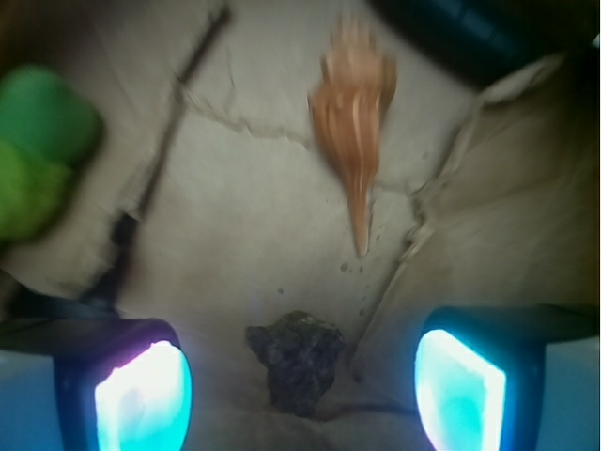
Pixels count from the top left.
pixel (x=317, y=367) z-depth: 4 inches
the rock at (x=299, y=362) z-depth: 4 inches
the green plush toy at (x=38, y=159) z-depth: 4 inches
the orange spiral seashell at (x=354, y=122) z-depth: 4 inches
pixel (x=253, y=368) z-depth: 5 inches
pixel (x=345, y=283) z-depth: 5 inches
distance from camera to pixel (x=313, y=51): 5 inches
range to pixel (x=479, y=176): 4 inches
